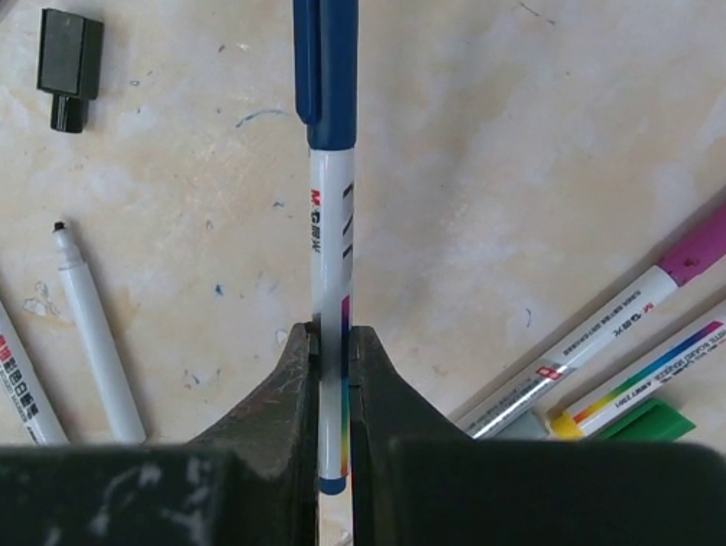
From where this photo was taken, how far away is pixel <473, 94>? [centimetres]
17.0
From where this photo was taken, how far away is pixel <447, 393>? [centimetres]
20.0
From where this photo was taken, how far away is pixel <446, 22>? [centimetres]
16.4
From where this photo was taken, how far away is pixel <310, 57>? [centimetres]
11.2
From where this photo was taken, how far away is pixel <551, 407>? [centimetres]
20.0
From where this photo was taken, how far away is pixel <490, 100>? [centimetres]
17.1
